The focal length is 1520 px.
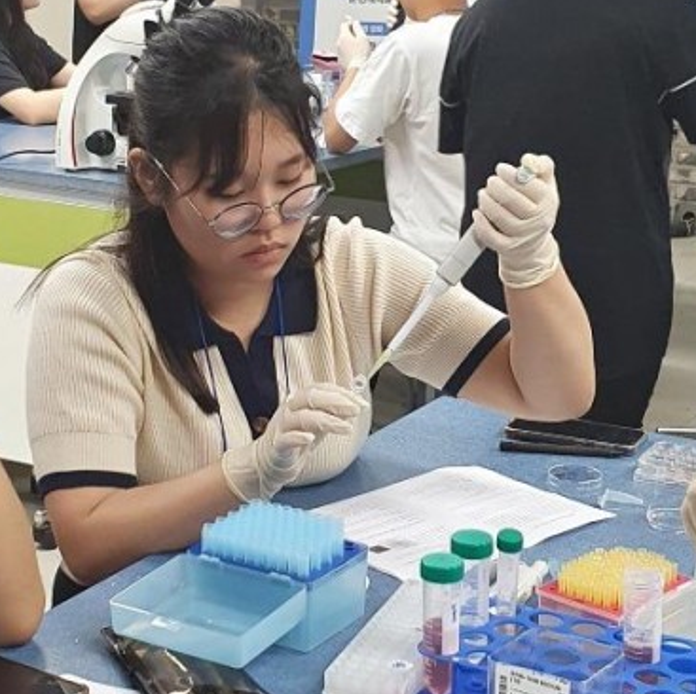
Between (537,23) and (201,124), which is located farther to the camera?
(537,23)

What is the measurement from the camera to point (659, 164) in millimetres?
2618

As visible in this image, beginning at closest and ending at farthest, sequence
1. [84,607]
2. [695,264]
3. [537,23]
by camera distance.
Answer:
[84,607] → [537,23] → [695,264]

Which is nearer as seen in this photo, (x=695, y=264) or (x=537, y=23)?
(x=537, y=23)

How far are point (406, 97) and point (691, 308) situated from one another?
234cm

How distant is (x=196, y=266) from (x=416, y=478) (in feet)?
1.22

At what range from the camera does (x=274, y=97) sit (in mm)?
1619

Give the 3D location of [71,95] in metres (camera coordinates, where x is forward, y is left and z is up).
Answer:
(3.23, 0.60, 0.54)

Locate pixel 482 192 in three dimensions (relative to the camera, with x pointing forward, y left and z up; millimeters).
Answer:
(1697, -150, 173)

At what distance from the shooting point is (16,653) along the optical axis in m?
1.44

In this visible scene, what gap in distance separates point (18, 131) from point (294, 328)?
2129mm

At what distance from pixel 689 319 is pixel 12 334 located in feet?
8.54

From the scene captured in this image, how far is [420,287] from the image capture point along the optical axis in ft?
6.11

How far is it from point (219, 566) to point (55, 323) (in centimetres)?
35

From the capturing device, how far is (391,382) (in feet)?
14.0

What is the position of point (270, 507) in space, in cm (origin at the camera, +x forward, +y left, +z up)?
(152, 8, -16)

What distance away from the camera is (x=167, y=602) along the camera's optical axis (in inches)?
57.8

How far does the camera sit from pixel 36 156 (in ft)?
11.2

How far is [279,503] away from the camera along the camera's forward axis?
1.73 m

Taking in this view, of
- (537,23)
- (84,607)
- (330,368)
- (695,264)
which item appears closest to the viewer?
(84,607)

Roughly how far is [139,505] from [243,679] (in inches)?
11.6

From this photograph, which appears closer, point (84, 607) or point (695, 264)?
point (84, 607)

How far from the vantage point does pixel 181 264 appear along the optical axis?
171 cm
